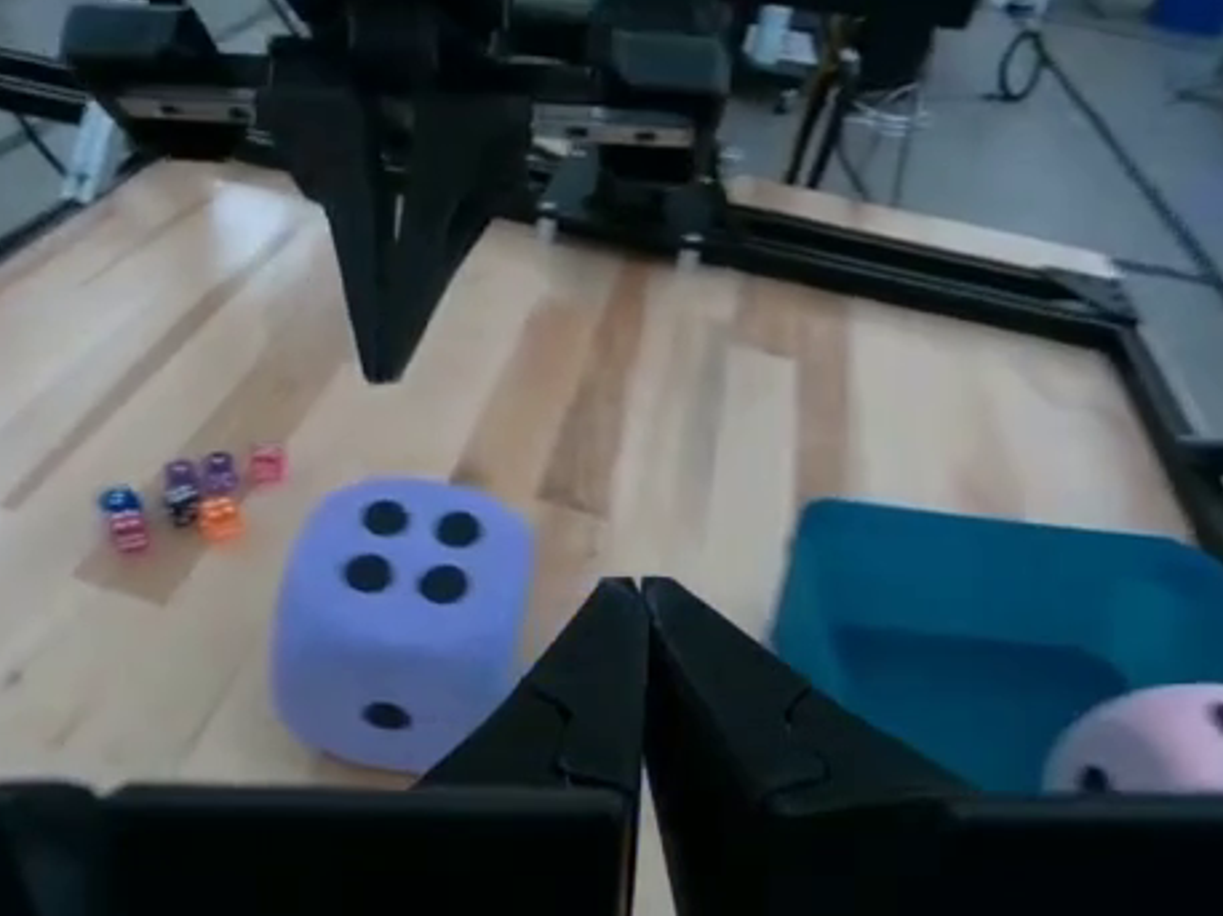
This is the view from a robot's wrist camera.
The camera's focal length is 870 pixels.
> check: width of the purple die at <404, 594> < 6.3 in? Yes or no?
yes
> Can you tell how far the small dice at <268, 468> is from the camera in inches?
16.5 in
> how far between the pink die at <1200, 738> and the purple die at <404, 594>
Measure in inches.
10.3 in
